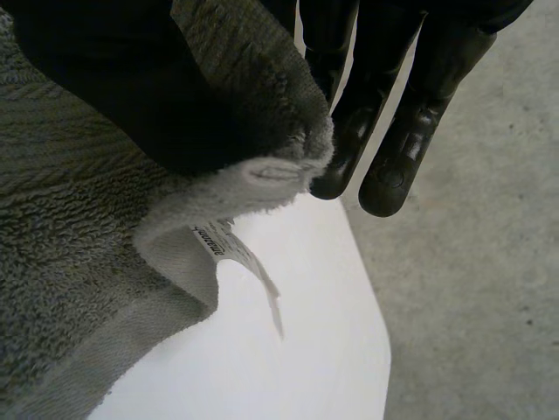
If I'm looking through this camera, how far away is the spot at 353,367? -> 16.6 inches
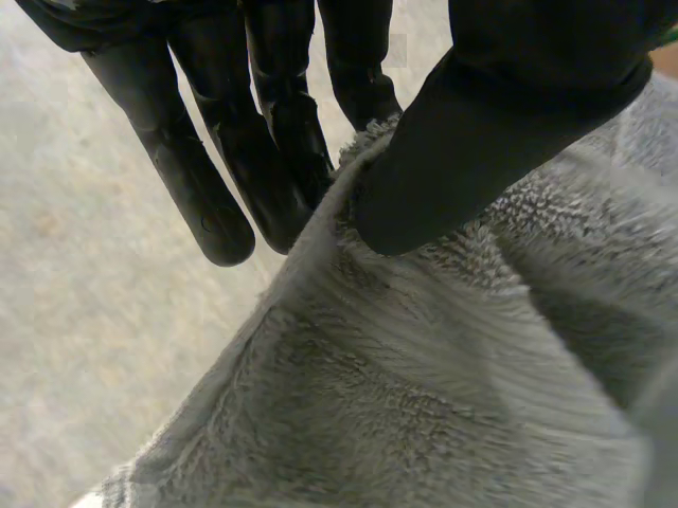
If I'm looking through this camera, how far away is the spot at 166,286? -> 28.7 inches
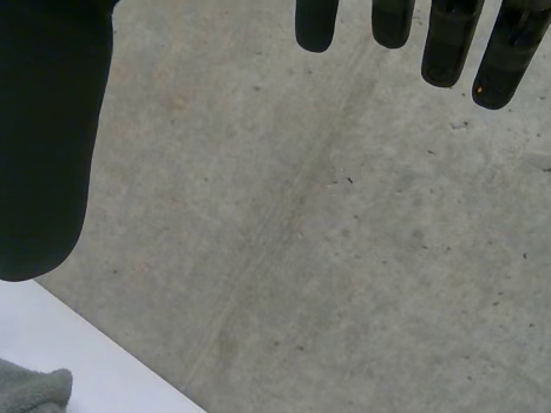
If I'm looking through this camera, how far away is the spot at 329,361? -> 26.8 inches
